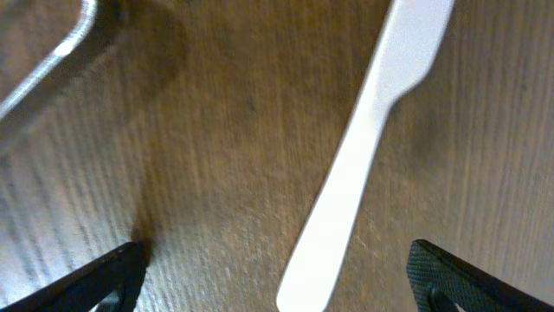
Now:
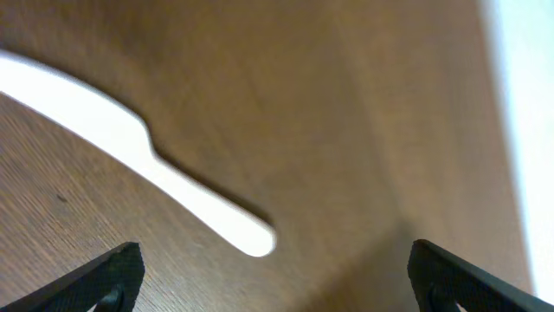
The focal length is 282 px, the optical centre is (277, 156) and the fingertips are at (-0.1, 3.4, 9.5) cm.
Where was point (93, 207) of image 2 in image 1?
[279, 134]
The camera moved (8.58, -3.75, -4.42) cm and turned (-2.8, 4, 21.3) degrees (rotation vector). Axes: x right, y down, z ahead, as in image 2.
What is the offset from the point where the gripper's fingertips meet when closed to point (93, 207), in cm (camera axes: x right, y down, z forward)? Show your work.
Match in image 1: (279, 134)
Lens distortion: small
Without the rotation = (279, 134) rotated by (2.8, -4, -21.3) degrees = (249, 125)
Shift in x = 249 - 93 = 156 px
Pixels from centre = 249 - 277 = -28 px
Depth = (focal length · move right - pixels from centre · move ahead) / shift = (282 · 8.58 - (-28) · (-4.42)) / 156 = (2419.56 - 123.76) / 156 = 2295.8 / 156 = 14.7 cm
Right of the camera ≈ -9.8 cm
Down from the camera ≈ 2.7 cm
Offset = (right, down, depth) - fingertips = (-9.8, 2.7, 14.7) - (-0.1, 3.4, 9.5) = (-9.7, -0.7, 5.2) cm
Between the fingers? no
